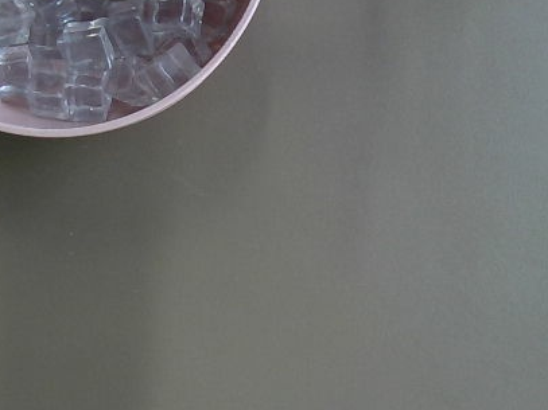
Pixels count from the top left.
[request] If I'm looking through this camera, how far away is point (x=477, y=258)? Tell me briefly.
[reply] Looks like 376 millimetres.
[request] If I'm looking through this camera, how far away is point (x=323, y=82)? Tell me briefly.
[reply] Looks like 376 millimetres.
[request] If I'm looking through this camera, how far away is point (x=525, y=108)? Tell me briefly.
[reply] Looks like 381 millimetres.
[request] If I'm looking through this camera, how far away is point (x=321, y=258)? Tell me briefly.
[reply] Looks like 372 millimetres.
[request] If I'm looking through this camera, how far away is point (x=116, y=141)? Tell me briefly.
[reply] Looks like 368 millimetres.
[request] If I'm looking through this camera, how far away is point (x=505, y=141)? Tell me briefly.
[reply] Looks like 380 millimetres.
